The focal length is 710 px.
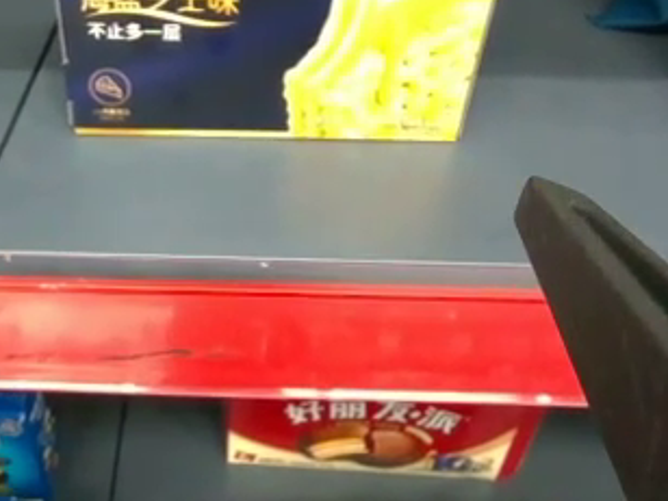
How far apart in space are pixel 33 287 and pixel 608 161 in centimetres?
24.2

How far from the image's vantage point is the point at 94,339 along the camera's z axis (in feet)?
0.805

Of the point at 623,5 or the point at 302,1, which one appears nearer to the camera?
the point at 302,1

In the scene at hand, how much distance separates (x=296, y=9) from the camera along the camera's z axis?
0.911 feet

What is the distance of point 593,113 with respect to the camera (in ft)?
1.168

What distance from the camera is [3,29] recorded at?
36.2 cm

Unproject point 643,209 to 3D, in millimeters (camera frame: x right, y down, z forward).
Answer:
(117, -16, 302)

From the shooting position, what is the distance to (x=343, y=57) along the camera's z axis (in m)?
0.294

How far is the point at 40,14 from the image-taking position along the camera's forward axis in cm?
37.9

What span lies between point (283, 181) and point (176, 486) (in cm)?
44.4

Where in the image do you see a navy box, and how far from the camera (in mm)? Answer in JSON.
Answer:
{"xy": [283, 14], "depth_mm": 278}

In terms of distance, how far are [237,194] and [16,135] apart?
0.340 feet

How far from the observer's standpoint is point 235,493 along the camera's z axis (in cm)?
64.6

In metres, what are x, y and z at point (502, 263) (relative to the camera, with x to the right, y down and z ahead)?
(0.057, 0.004, 0.265)

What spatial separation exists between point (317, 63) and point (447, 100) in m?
0.058

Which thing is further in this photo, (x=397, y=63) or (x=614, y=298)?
(x=397, y=63)

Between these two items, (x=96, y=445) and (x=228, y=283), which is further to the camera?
(x=96, y=445)

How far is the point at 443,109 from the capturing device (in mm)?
314
